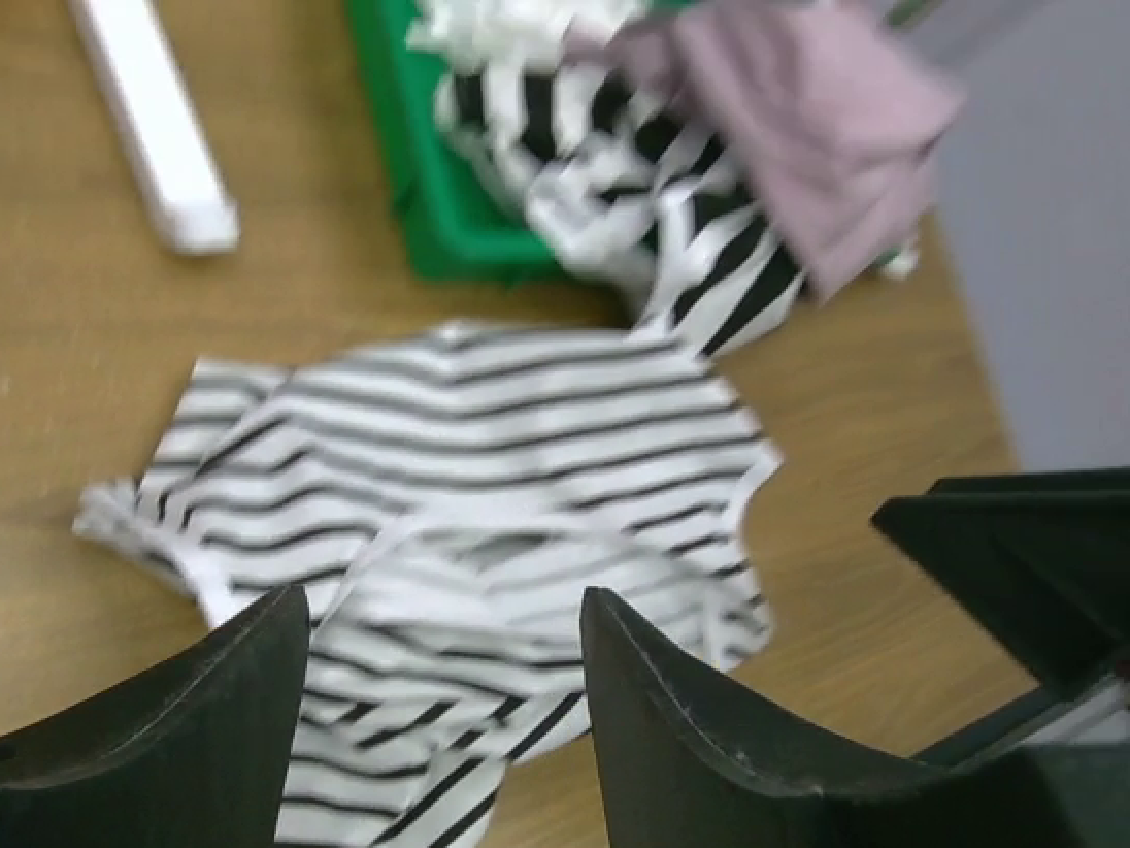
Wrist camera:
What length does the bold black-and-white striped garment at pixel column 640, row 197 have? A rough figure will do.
8 inches

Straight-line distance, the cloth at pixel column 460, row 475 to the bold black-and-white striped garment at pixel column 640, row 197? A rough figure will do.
7 inches

